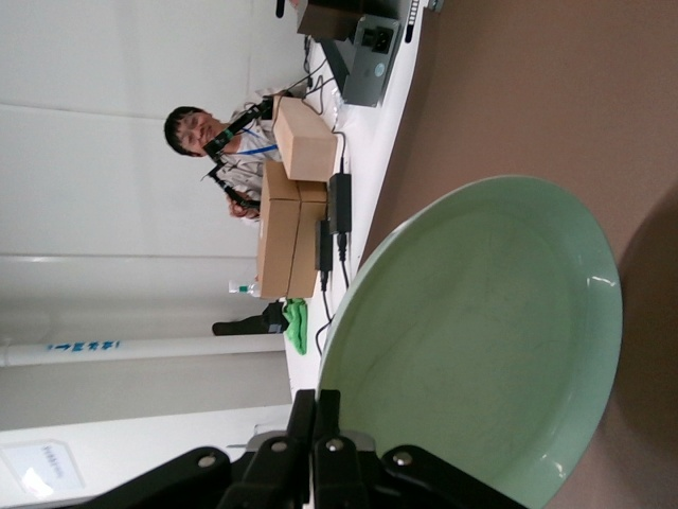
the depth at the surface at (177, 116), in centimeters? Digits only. 165.1
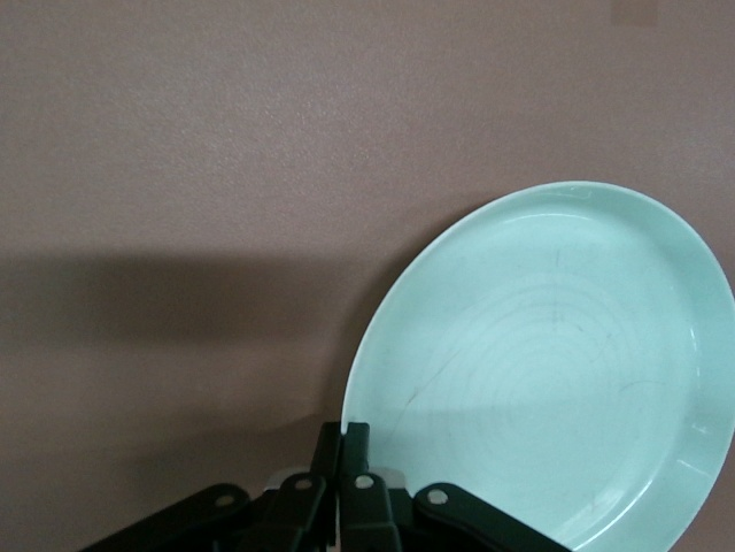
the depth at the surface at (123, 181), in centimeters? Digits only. 13.3
